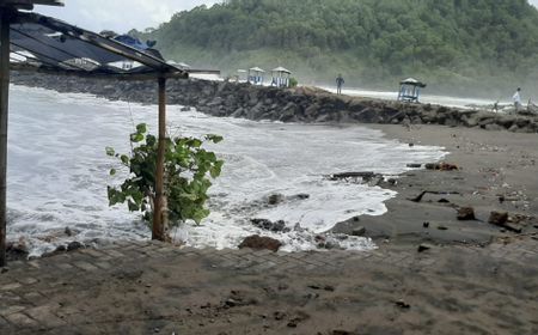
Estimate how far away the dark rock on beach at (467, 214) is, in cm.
711.9
